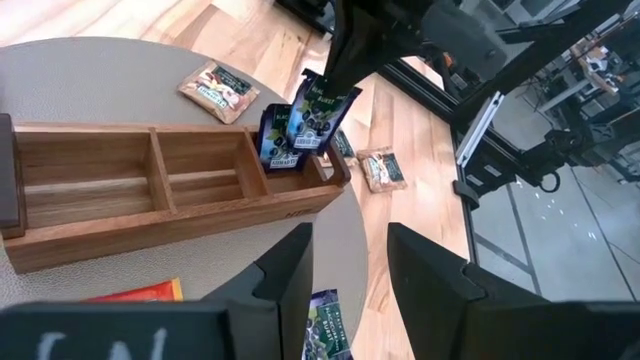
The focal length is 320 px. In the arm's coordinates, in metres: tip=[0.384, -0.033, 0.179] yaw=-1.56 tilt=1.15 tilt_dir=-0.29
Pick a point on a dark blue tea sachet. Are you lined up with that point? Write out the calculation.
Dark blue tea sachet: at (319, 108)
Spot straight below the gripper: (199, 351)
Error right in the picture ≈ 0.027 m
Error up in the picture ≈ 0.168 m
Picture right, in the arm's axes = (cos(yaw), sin(yaw)) = (cos(-1.56), sin(-1.56)) = (0.011, -1.000)
Picture up, in the arm's axes = (-sin(yaw), cos(yaw)) = (1.000, 0.011)
Move = error right × picture right + error up × picture up = 0.027 × (0.011, -1.000) + 0.168 × (1.000, 0.011) = (0.168, -0.025) m
New position = tip + move = (0.384, -0.033) + (0.168, -0.025) = (0.552, -0.058) m
Length of the move = √(0.168² + (-0.025)²) = 0.170 m
Lined up (within 0.02 m)? 0.170 ≥ 0.02, so no
